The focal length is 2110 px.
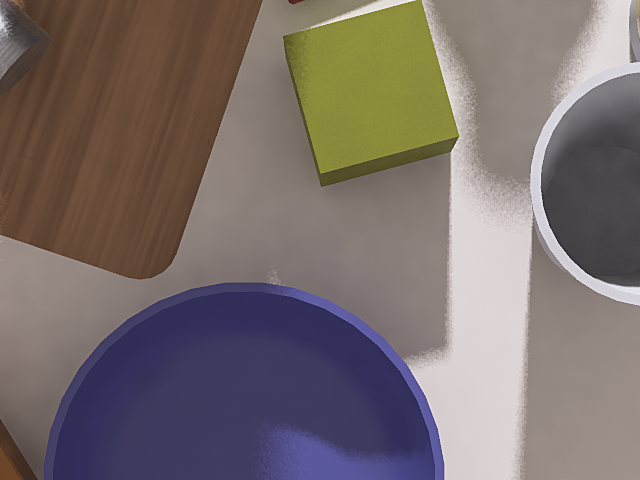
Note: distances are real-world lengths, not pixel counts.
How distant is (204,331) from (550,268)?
0.385 ft

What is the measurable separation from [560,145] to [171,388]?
5.95 inches

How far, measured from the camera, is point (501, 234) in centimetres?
70.2

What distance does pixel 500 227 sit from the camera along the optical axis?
702 millimetres

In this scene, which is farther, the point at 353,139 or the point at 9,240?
the point at 9,240

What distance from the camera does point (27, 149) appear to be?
70.5 cm

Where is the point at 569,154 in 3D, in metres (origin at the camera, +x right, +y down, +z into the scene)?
(0.082, -0.028, 0.691)

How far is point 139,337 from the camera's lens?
676mm

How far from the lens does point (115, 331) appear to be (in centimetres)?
66.9

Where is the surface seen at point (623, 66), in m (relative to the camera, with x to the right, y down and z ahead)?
(0.087, -0.050, 0.605)

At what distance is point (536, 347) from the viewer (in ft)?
2.295

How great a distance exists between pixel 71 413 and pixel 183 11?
141mm

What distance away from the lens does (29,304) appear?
70.1 cm

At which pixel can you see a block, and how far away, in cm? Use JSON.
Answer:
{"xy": [371, 92], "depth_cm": 66.0}

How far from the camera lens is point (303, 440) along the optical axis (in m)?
0.694
